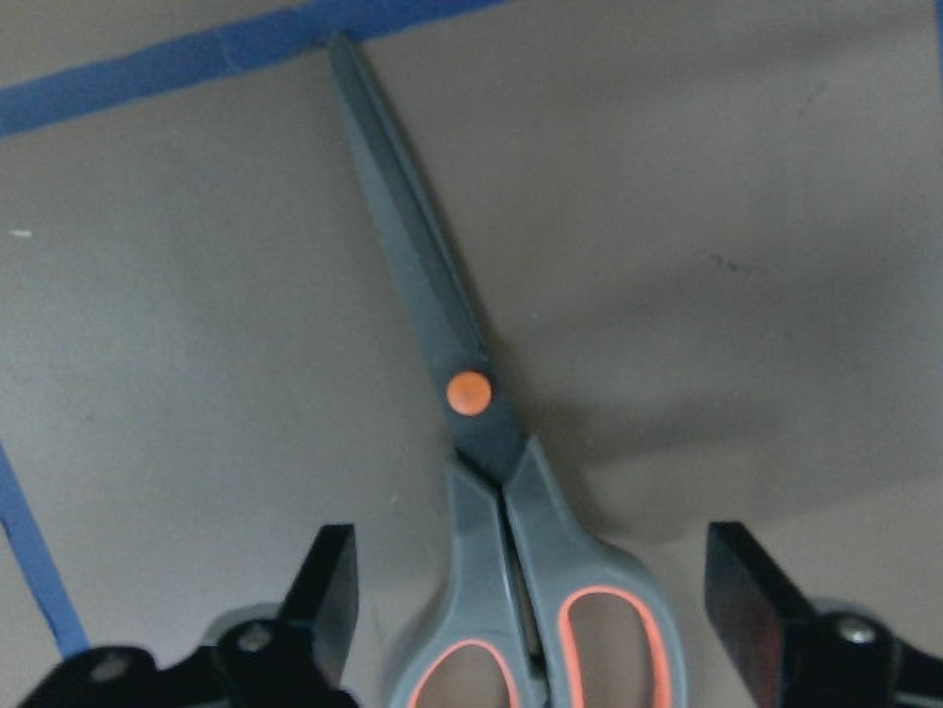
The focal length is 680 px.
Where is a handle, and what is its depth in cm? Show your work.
Position in the image: (568, 567)
Opposite edges: (529, 591), (642, 564)
Span in the image = sqrt((642 - 529)^2 + (591 - 564)^2) = 116 px
Actual span ≈ 2.9 cm
Depth = focal length * actual span / span in the image = 680 * 2.9 / 116 = 17.0 cm
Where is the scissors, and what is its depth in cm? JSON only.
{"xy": [512, 519], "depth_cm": 16.7}
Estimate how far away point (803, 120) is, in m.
0.151
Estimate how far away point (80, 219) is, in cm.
16.8
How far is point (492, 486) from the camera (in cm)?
17.0
